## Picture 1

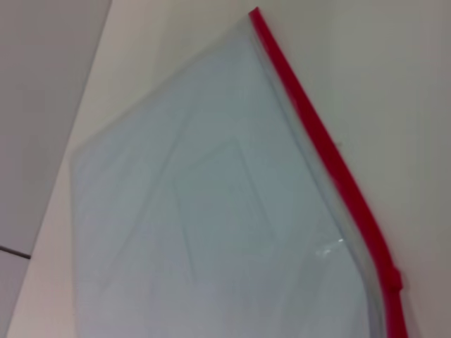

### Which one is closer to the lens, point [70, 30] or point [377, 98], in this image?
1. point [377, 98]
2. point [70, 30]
1

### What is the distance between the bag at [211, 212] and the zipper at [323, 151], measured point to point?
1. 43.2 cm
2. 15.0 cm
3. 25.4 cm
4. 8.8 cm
4

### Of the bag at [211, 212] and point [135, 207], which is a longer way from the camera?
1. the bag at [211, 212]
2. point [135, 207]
2

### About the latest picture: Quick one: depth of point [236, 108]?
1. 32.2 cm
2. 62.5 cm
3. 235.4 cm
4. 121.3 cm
1

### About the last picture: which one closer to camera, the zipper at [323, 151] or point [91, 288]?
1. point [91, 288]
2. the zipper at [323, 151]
2

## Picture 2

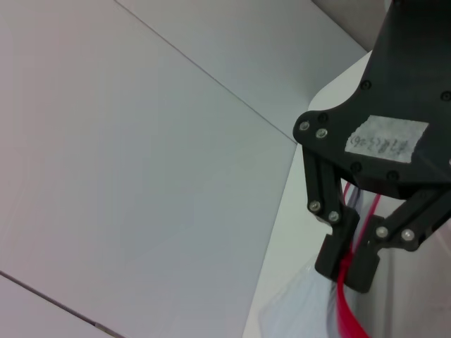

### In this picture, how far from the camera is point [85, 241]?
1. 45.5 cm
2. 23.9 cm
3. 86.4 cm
1

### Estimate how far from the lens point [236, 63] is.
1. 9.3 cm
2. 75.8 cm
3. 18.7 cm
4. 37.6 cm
2

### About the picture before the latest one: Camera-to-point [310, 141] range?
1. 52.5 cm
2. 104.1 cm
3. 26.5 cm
3

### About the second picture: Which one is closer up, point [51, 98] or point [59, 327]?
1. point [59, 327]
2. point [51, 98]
1

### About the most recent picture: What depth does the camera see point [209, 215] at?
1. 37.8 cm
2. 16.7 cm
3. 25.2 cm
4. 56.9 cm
4

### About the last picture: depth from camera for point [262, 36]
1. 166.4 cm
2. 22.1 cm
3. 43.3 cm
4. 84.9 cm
4

